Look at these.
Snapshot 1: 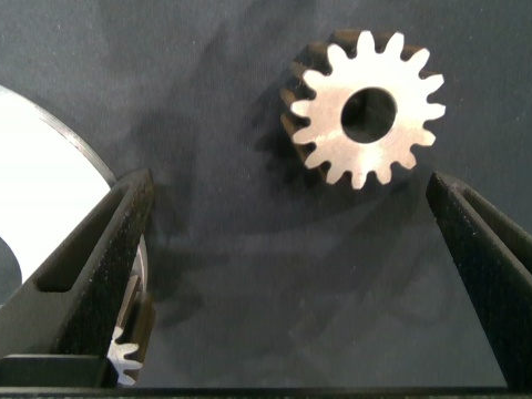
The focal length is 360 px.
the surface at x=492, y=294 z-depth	9 centimetres
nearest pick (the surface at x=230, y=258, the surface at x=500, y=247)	The surface at x=500, y=247
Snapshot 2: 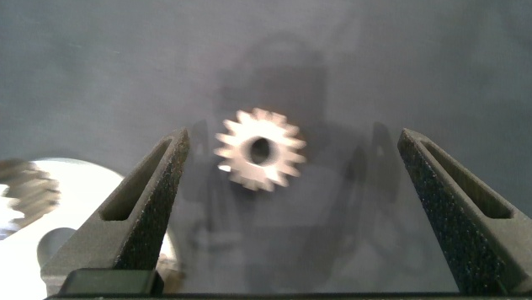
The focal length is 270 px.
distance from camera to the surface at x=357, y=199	17 centimetres
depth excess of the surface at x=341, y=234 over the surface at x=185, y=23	3 centimetres
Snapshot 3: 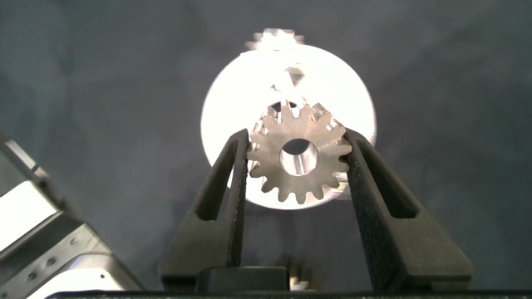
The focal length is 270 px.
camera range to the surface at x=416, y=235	7 centimetres
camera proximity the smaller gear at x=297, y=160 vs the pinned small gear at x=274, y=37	The smaller gear
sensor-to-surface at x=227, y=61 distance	22 centimetres
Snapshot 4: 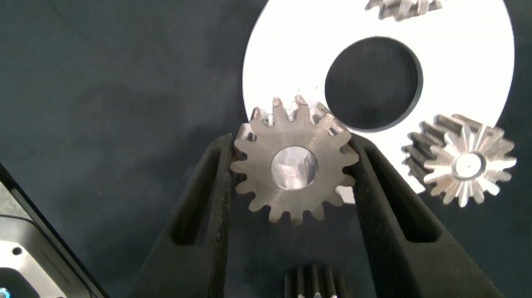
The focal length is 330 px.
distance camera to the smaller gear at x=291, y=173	11 centimetres
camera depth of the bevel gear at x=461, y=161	15 centimetres
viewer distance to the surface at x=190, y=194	9 centimetres
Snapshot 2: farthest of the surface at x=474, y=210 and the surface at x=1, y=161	The surface at x=1, y=161
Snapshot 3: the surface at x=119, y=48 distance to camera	23 centimetres
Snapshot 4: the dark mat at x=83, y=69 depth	18 centimetres
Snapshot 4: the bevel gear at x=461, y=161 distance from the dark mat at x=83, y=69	20 centimetres
